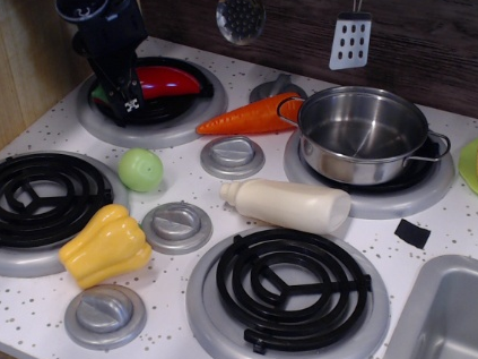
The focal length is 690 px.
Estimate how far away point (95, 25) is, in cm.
50.6
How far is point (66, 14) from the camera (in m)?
0.49
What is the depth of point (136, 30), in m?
0.53
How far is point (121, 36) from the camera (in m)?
0.53
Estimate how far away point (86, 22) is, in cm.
49.3
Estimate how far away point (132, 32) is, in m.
0.53
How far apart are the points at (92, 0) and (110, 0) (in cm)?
1.6
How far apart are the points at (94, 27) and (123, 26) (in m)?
0.02
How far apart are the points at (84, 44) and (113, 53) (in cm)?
2.7
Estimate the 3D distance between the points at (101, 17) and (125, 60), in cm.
4.2
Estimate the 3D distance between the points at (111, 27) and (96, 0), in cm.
2.9
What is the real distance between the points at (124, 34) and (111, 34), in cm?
1.1
